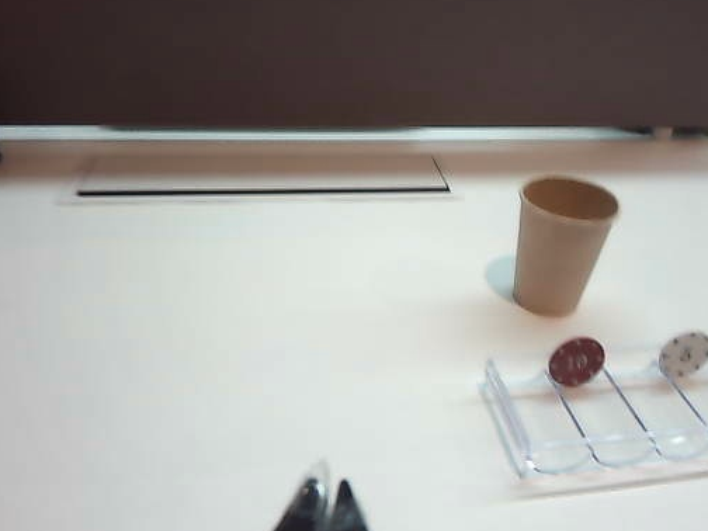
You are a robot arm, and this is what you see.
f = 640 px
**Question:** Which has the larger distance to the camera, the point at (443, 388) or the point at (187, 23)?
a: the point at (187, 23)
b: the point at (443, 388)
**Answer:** a

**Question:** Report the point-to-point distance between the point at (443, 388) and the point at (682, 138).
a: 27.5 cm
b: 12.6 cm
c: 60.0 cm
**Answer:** c

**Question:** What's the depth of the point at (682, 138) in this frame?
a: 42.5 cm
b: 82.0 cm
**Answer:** b

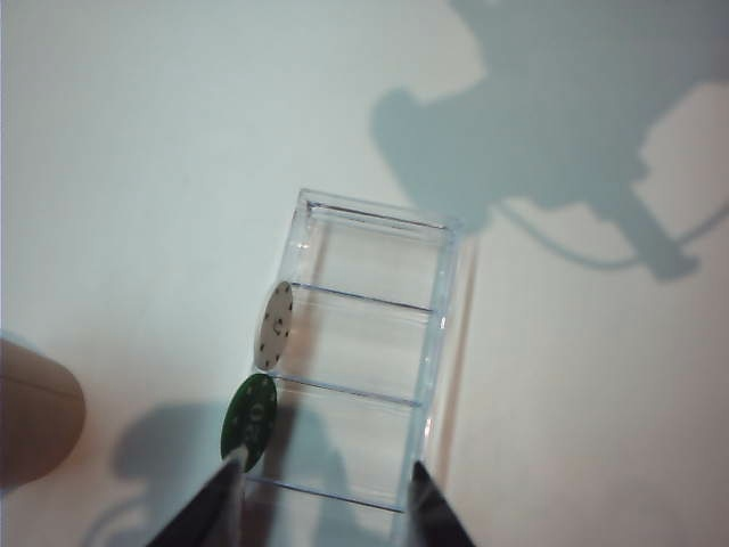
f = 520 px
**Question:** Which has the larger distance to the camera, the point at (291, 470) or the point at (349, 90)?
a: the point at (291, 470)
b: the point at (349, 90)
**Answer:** b

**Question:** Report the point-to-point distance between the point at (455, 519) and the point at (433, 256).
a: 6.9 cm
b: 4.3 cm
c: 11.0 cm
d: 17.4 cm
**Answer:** d

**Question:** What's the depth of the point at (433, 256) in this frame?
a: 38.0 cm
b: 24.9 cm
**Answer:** b

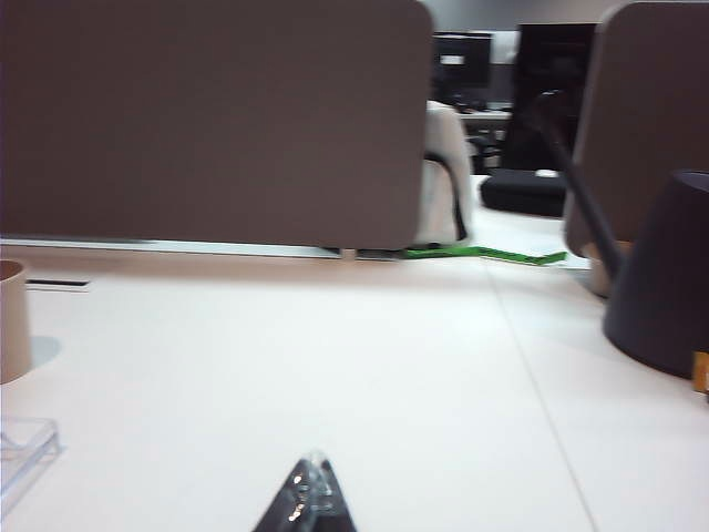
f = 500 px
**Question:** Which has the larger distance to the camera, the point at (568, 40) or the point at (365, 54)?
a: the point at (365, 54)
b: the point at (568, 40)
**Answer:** b

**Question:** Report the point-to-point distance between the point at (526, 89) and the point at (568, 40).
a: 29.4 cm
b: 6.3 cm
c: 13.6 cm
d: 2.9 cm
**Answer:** a

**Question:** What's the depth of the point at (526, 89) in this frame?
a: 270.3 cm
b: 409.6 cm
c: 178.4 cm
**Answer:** a

